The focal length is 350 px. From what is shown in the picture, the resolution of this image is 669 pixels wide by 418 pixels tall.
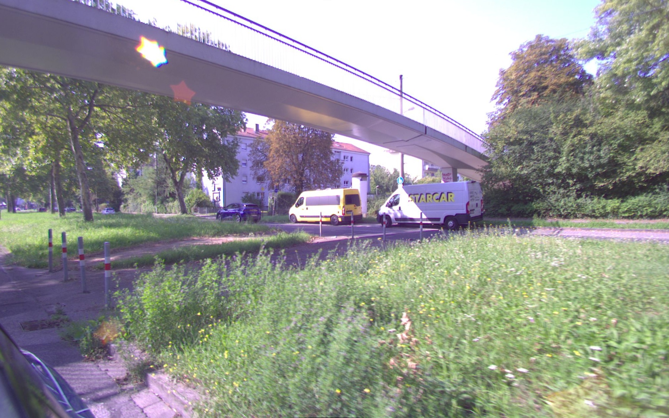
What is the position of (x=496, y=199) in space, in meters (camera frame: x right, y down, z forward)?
(11.28, -0.55, 23.49)

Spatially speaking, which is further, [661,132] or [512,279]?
[661,132]

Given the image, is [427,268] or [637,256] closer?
[427,268]

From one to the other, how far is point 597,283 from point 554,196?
20.5m

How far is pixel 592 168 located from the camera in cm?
1999

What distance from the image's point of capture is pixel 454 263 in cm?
584

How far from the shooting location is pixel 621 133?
19.6 m

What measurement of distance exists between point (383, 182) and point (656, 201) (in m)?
58.2

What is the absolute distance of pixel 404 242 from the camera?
13.2 metres

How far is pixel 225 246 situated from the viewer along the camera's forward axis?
42.6 feet

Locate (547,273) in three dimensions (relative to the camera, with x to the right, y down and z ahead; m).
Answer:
(3.06, 0.90, 4.89)

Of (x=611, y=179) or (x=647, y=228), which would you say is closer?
(x=647, y=228)

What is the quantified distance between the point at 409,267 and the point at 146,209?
73.9 m

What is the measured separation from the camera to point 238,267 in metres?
9.27

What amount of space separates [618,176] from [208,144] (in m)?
41.4

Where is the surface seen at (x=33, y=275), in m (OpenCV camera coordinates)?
(-7.60, 1.69, 8.92)

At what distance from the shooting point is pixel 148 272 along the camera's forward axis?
851cm

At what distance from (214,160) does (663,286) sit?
43669 mm

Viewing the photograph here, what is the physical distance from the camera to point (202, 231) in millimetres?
17754

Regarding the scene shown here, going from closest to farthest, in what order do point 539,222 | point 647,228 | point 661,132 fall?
point 647,228 → point 539,222 → point 661,132

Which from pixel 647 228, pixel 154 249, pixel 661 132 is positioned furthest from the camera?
pixel 661 132

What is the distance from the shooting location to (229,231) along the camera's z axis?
15917 mm

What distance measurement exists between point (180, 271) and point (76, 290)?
210 cm
